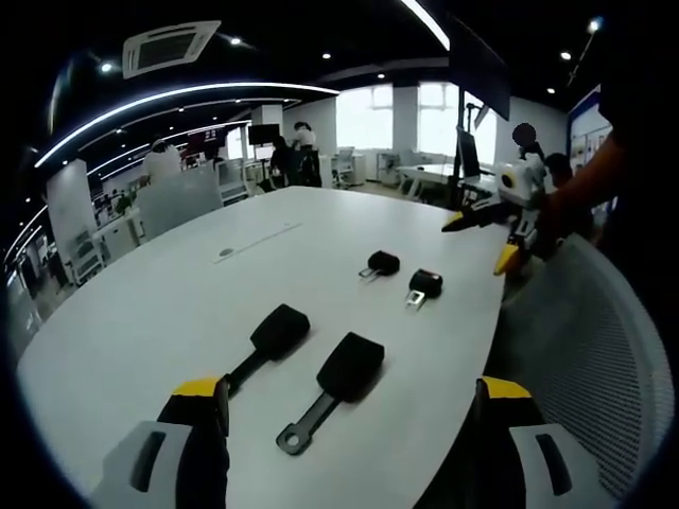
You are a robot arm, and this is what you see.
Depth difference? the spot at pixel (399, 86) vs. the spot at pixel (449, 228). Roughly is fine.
3226 mm.
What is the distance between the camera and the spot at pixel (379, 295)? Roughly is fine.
370 mm.
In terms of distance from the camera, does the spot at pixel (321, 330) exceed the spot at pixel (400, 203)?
No.
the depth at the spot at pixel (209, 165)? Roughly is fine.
929 mm.
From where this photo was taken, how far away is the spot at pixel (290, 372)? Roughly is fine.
246 mm.
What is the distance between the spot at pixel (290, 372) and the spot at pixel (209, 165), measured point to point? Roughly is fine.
1178 mm.
